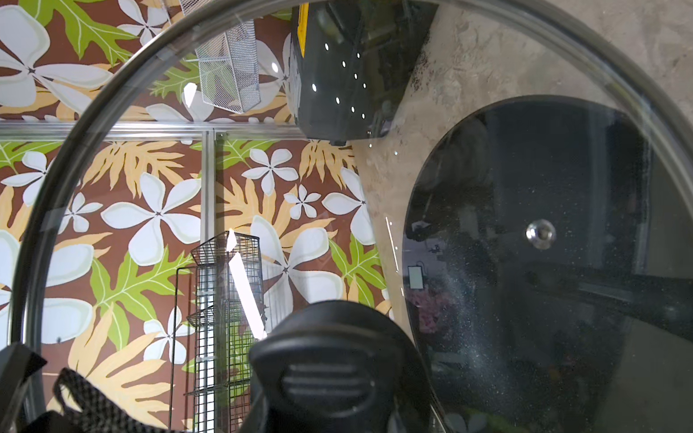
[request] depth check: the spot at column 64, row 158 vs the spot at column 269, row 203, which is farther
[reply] The spot at column 269, row 203
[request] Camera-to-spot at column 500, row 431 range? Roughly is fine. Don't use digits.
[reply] Two hundred forty-six millimetres
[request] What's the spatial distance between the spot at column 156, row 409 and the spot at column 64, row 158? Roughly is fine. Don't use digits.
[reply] Five hundred sixty millimetres
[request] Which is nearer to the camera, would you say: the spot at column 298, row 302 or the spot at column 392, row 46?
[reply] The spot at column 392, row 46
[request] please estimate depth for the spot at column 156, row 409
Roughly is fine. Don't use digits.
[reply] Five hundred eight millimetres
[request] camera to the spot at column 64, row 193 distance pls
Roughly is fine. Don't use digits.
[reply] One hundred twenty-five millimetres
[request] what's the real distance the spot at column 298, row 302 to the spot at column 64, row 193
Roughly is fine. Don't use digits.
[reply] Five hundred sixty-eight millimetres
